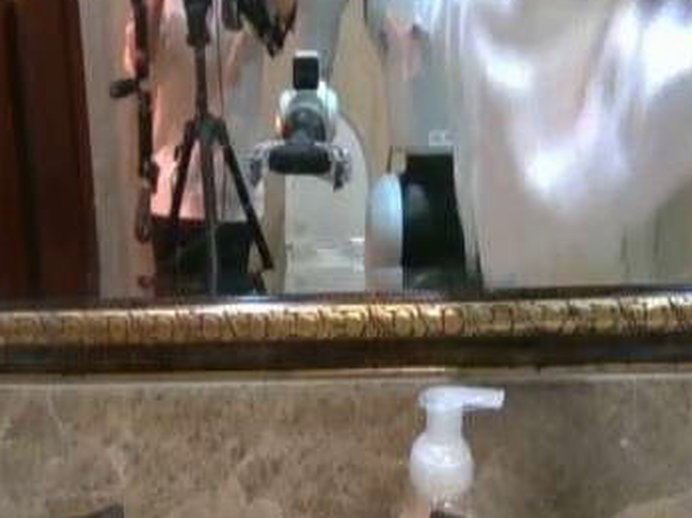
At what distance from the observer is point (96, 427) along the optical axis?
53.2cm

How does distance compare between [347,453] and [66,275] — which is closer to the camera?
[347,453]

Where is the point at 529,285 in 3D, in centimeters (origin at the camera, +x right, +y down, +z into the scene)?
(14.3, 1.7, 54.4)

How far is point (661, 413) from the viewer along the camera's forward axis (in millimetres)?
565

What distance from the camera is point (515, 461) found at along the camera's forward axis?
1.844ft

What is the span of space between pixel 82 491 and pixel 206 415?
0.127 m

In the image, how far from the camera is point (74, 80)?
5.873 feet

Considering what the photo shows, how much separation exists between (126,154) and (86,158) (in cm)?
11.8

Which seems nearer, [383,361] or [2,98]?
[383,361]

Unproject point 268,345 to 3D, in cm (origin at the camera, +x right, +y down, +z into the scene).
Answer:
(-6.6, 5.4, 53.0)

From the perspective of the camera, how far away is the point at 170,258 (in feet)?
5.493

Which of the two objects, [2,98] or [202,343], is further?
[2,98]

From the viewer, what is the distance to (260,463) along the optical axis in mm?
547

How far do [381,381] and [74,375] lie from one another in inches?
10.34

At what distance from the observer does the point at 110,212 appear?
1863 millimetres

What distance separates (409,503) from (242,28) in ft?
4.213

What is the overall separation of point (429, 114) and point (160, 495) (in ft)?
2.496

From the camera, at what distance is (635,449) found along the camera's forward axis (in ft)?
1.862

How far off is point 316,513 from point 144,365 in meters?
0.177

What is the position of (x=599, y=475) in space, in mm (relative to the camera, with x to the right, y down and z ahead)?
(208, 136, 568)

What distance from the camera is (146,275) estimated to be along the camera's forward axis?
63.97 inches
